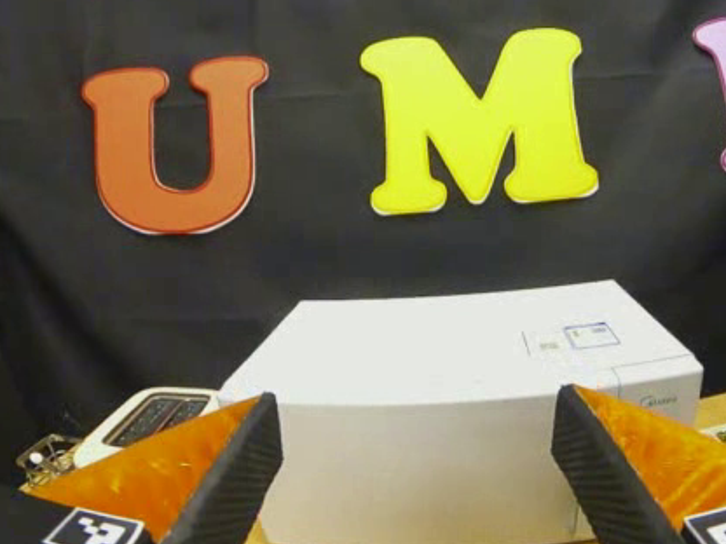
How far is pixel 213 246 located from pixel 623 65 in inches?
27.47

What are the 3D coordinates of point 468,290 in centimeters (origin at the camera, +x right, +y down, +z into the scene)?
(15.6, 3.4, 82.6)

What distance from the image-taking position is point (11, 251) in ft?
2.62

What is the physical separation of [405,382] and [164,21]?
0.70 metres

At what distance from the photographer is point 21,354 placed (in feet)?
2.75

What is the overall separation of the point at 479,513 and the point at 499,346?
0.18 metres

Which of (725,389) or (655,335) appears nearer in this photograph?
(655,335)

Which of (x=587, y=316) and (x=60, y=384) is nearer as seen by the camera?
(x=587, y=316)

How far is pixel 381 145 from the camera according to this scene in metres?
0.78

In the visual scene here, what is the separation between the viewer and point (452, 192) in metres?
0.79

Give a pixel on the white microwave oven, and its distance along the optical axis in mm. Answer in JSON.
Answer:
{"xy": [449, 414], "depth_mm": 410}

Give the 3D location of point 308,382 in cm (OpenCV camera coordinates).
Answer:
(-4.5, 10.3, 44.6)

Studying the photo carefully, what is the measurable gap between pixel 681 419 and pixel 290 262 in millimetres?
583

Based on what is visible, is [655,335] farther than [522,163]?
No

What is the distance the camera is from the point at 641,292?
0.78 metres

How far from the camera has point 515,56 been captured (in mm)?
736

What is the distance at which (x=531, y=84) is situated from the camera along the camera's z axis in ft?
2.44

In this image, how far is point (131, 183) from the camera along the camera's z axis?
790 mm
